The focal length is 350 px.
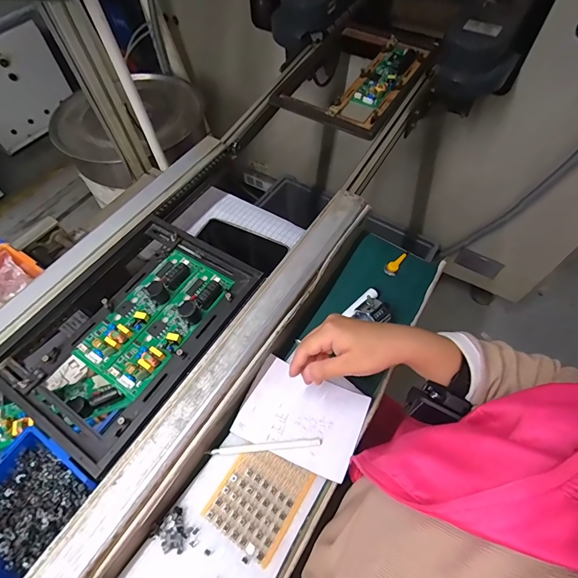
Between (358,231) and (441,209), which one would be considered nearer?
(358,231)

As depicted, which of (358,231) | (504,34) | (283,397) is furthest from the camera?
(504,34)

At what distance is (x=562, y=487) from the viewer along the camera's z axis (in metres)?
0.189

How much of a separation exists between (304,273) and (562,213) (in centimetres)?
87.5

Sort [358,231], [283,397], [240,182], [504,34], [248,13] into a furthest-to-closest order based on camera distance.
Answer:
[240,182] > [248,13] > [504,34] > [358,231] > [283,397]

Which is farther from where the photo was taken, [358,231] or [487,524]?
[358,231]

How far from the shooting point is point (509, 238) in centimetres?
106.6

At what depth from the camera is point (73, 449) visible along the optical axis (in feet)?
1.245

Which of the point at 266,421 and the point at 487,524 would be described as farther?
the point at 266,421

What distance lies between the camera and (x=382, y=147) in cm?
68.2

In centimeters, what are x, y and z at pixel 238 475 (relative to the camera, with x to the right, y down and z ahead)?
(-5.8, 21.3, 40.5)

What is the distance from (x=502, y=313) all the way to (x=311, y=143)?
1009 millimetres

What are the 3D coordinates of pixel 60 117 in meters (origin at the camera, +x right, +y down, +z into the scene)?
(-0.662, -0.498, 1.026)

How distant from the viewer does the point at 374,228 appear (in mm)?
1273

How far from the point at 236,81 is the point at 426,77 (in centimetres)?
81.6

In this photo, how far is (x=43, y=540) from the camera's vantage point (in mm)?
403

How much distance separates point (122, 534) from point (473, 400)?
37.2 centimetres

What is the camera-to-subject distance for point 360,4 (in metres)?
1.001

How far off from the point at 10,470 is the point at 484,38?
1044 millimetres

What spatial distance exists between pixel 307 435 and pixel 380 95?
0.630 m

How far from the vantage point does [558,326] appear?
4.713 ft

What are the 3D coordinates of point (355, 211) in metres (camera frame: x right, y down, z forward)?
(0.099, -0.115, 0.529)

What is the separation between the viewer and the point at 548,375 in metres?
0.361
